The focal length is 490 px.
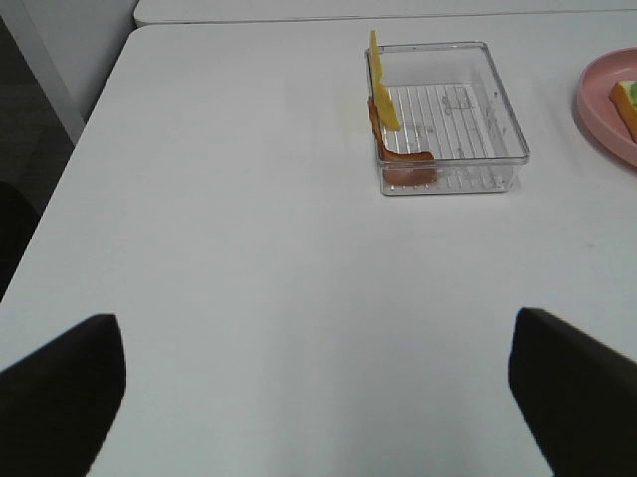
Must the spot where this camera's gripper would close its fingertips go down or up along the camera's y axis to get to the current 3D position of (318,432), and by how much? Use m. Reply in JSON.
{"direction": "down", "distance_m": 0.114}

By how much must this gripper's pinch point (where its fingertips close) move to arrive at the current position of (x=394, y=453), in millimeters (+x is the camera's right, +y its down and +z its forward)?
(51, 123, 202)

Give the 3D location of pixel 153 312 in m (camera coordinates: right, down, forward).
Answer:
(-0.131, 0.077, 0.397)

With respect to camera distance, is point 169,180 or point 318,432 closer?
point 318,432

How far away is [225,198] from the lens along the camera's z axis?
0.476 meters

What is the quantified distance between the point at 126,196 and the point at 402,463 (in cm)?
34.1

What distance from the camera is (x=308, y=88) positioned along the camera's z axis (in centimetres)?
58.5

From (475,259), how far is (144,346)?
0.277 m

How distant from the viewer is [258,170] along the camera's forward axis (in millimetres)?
499

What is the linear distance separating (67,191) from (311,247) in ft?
0.831

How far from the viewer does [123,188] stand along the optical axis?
48.8 centimetres

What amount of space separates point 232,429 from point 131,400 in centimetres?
7.7

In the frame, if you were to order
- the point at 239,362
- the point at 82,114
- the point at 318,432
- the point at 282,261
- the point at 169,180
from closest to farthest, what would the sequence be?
the point at 318,432 < the point at 239,362 < the point at 282,261 < the point at 169,180 < the point at 82,114

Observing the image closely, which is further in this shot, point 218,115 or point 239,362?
point 218,115

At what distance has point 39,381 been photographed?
87 mm

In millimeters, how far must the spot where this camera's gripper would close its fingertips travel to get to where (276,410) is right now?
247

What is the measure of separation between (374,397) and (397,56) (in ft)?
1.235

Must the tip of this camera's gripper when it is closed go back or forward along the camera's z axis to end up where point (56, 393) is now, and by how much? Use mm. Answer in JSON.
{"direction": "back", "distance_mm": 29}

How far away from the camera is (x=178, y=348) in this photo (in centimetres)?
37.6

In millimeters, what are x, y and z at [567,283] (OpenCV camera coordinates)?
(204, 54, 402)

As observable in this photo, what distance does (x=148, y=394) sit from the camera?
13.97 inches

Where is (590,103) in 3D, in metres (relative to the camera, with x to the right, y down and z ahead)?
(0.295, -0.121, 0.533)

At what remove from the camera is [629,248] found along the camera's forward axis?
42.2 centimetres

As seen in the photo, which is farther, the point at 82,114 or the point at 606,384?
the point at 82,114

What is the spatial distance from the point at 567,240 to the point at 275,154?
28.8cm

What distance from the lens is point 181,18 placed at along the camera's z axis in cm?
69.9

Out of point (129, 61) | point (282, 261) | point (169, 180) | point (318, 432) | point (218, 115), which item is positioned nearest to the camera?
point (318, 432)
